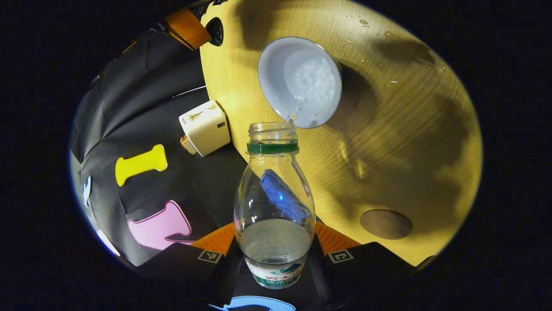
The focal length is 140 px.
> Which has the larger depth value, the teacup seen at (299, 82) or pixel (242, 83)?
Pixel (242, 83).
